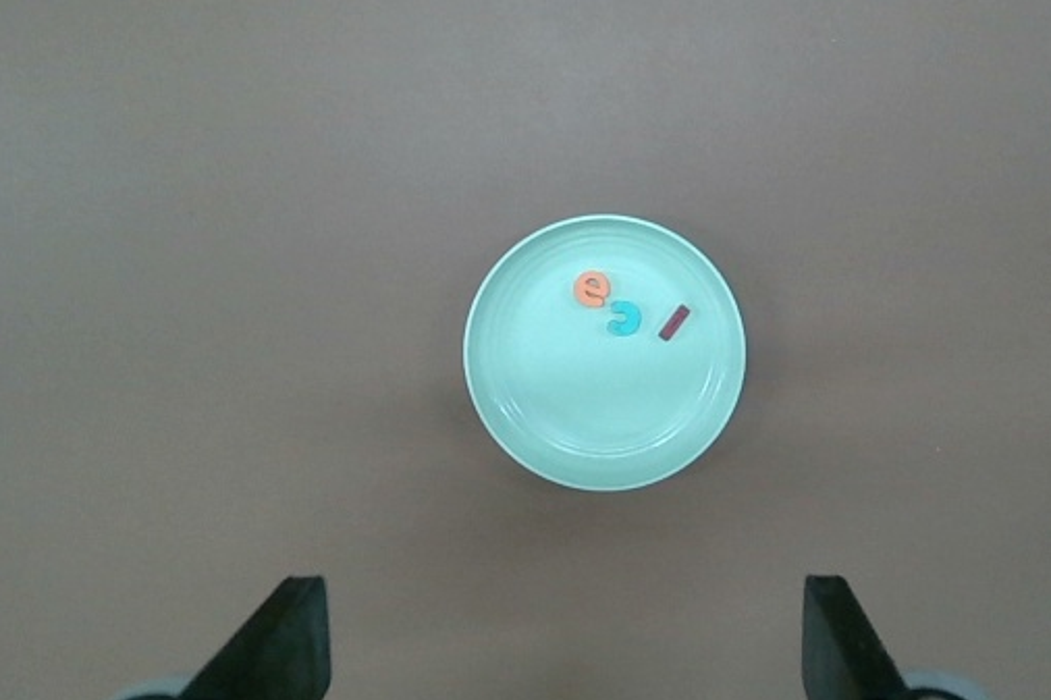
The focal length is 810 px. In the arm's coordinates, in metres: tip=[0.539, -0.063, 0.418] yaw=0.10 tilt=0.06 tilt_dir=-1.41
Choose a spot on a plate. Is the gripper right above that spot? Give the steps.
Plate: pixel (601, 404)
Where the gripper would land: (602, 290)
Offset right in the picture ~ -0.002 m
Offset up in the picture ~ -0.084 m
Picture right, in the arm's axes = (cos(yaw), sin(yaw)) = (cos(0.10), sin(0.10)) = (0.995, 0.100)
Picture up, in the arm's axes = (-sin(yaw), cos(yaw)) = (-0.100, 0.995)
Move = offset right * picture right + offset up * picture up = -0.002 * (0.995, 0.100) + (-0.084) * (-0.100, 0.995) = (0.006, -0.084) m
Target = tip + move = (0.539, -0.063) + (0.006, -0.084) = (0.545, -0.147) m
Distance to move = sqrt(0.006**2 + (-0.084)**2) = 0.084 m
Lined up (within 0.02 m)? 0.084 >= 0.02, so no
